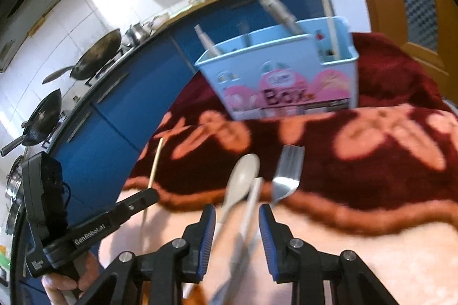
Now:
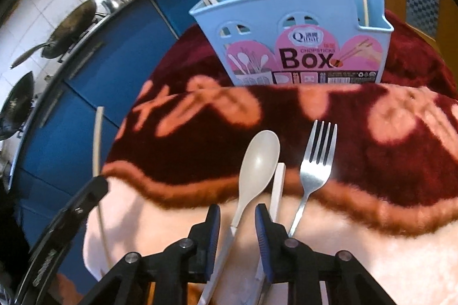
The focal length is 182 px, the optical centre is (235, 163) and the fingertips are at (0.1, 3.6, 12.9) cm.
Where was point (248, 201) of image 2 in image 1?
[230, 207]
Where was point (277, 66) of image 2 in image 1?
[262, 104]
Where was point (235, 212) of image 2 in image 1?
[221, 215]
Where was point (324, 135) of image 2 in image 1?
[293, 155]
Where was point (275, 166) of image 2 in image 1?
[253, 180]
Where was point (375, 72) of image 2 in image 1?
[347, 99]
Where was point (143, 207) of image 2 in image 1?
[156, 211]
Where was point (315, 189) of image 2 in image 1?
[282, 197]
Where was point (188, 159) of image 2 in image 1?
[194, 176]
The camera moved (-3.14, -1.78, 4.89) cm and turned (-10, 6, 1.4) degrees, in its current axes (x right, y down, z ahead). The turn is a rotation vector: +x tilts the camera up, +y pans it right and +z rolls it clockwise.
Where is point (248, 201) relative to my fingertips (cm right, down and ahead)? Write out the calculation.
Match in image 1: (230, 207)
Lens distortion: small
Without the rotation = (230, 207) rotated by (10, -6, -1.4) degrees = (212, 175)
Disparity in x = 212 - 248 = -36 px
Pixels from centre = 212 - 235 = -23 px
Depth = (focal length * move right - pixels from centre * move ahead) / disparity = (182 * (-3.14) - (-23) * 4.89) / (-36) = (-571.48 - (-112.47)) / (-36) = -459.01 / (-36) = 12.8 cm
Right of the camera = (x - centre x) * depth / focal length = (248 - 235) * 12.8 / 182 = 0.9 cm
Down from the camera = (y - centre y) * depth / focal length = (201 - 163) * 12.8 / 182 = 2.7 cm
Offset = (right, down, depth) - fingertips = (0.9, 2.7, 12.8) - (0.1, 3.6, 12.9) = (0.8, -0.9, -0.1) cm
Between the fingers? yes
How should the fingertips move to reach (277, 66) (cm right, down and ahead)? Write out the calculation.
Match in image 1: (262, 104)
Lens distortion: too large to triangulate
Depth by eye ≈ 16.2 cm
Right of the camera ≈ 4.2 cm
Down from the camera ≈ -9.8 cm
Offset = (right, down, depth) - fingertips = (4.2, -9.8, 16.2) - (0.1, 3.6, 12.9) = (4.1, -13.4, 3.3) cm
Between the fingers? no
